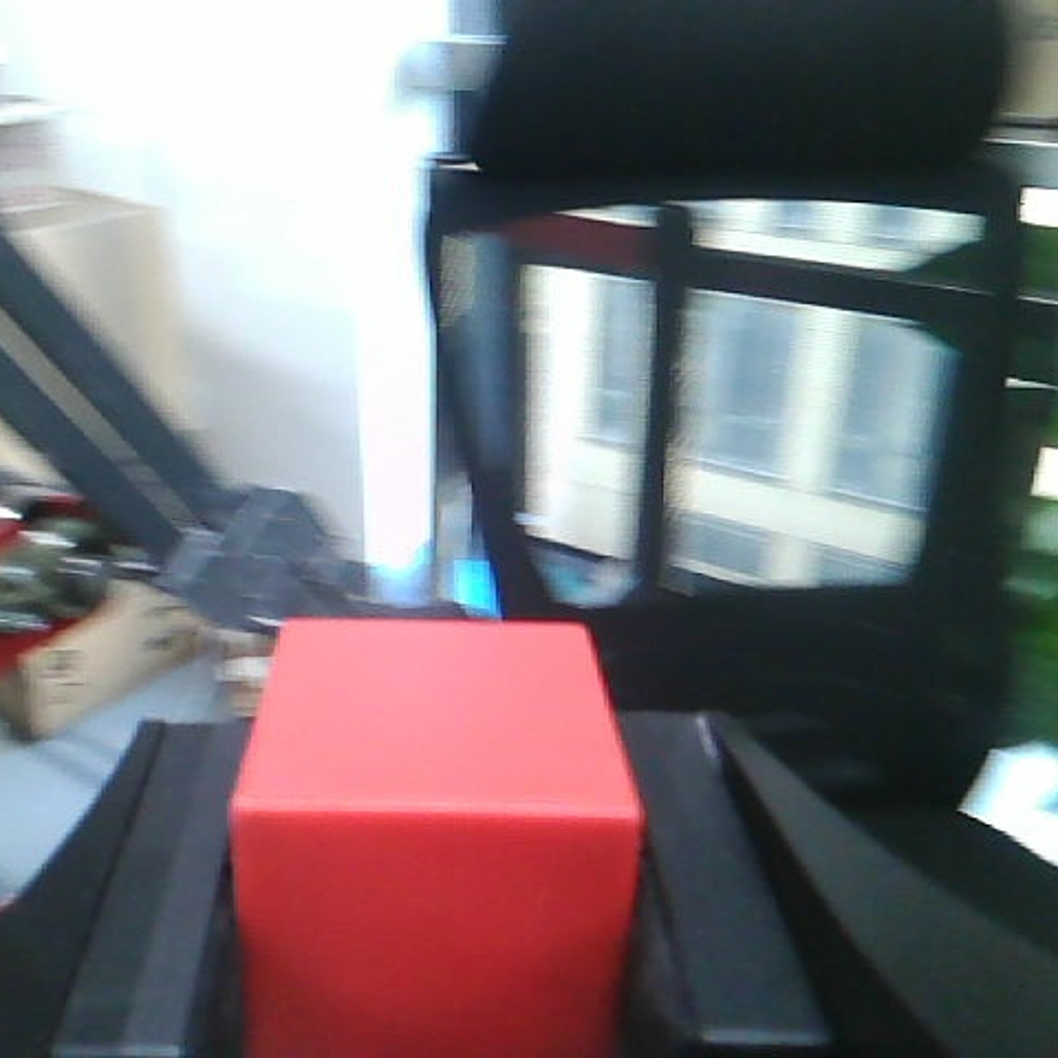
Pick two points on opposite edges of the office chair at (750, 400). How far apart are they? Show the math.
Real span ≈ 41.9 cm
Edges: (439, 400), (1006, 400)
Span in the image = 1006 - 439 = 567 px
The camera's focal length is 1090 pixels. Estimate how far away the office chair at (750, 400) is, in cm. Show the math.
Depth = focal length × real span / span in the image = 1090 × 41.9 / 567 = 80.5 cm
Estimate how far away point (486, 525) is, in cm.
85.3
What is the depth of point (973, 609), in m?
0.88
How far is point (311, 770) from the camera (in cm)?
8.6
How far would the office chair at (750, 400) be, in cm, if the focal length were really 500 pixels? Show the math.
Depth = focal length × real span / span in the image = 500 × 41.9 / 567 = 36.9 cm
